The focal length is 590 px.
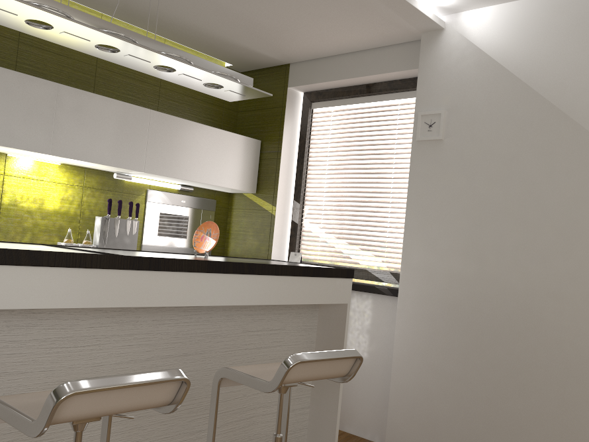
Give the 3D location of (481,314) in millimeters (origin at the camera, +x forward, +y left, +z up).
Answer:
(3315, -1066, -532)

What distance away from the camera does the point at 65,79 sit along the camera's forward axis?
392 cm

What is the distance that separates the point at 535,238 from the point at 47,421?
2.61 metres

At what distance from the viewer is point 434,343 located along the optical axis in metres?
3.49

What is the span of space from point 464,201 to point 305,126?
66.6 inches

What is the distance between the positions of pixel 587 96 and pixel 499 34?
65 centimetres

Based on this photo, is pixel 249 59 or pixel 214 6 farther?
pixel 249 59

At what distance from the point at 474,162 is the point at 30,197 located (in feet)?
9.08

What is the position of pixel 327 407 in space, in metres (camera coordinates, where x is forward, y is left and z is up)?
(3.31, -0.19, -1.06)

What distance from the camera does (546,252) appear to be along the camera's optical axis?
3.11 meters

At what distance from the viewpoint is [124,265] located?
222 centimetres

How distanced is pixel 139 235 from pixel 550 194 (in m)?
2.82

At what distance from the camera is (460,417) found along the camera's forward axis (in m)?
3.34

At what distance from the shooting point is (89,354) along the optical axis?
2.36 m

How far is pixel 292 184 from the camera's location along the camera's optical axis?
15.6 feet

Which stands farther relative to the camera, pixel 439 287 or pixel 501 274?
pixel 439 287

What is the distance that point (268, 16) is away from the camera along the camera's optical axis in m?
3.76

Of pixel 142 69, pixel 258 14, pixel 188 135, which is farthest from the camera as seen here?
pixel 188 135

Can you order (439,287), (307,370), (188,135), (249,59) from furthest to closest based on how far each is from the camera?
(249,59)
(188,135)
(439,287)
(307,370)

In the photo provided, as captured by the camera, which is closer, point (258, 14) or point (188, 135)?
point (258, 14)

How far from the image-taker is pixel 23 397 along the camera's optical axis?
1.63m

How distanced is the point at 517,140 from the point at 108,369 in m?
2.43

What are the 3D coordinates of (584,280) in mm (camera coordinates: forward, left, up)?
(2970, -1484, -305)
